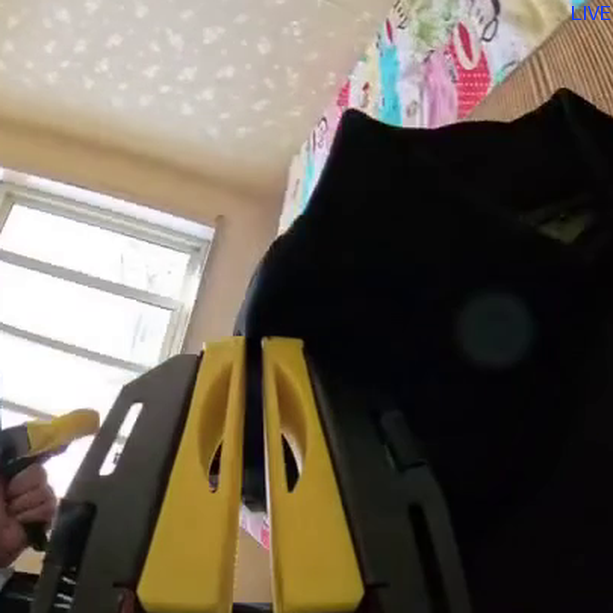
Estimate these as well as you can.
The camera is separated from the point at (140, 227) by 2.29 metres.
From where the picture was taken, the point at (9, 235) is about 2.09 metres away.
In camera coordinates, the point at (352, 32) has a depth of 1.31 metres.
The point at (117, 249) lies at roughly 2.27 metres from the camera.
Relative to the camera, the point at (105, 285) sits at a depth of 2.19 metres.
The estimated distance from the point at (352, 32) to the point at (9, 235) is 2.09 metres.
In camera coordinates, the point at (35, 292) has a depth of 2.09 metres.
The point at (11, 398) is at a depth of 1.89 metres.
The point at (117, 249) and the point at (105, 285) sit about 0.23 metres from each other.
